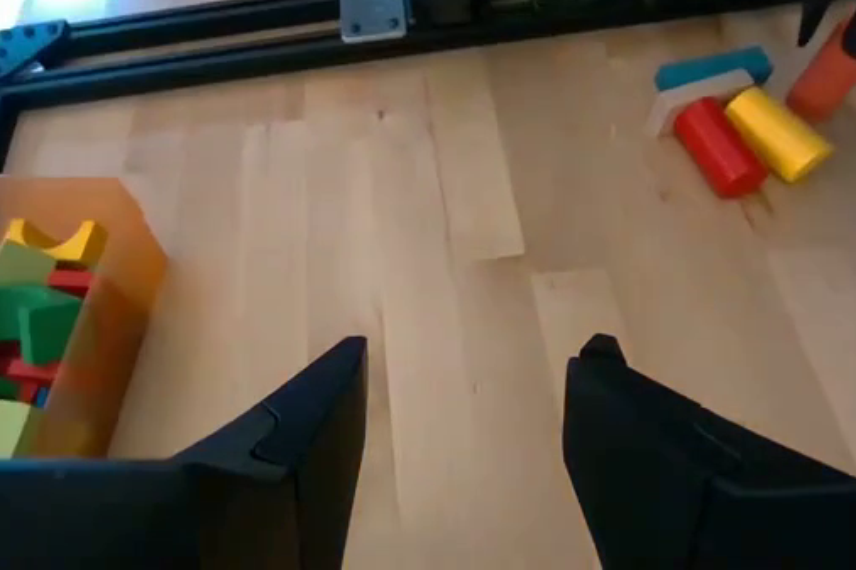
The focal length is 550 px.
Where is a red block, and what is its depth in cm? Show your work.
Position in the image: (733, 169)
Edges: (689, 105), (748, 192)
Size in the image = √((748 − 689)² + (192 − 105)²) = 105 px
Physical size ≈ 6.6 cm
Distance = focal length × physical size / size in the image = 550 × 6.6 / 105 = 34.6 cm
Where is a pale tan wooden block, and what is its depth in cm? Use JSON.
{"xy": [724, 85], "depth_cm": 35.3}
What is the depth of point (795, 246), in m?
0.329
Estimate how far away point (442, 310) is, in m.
0.334
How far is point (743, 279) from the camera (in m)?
0.323
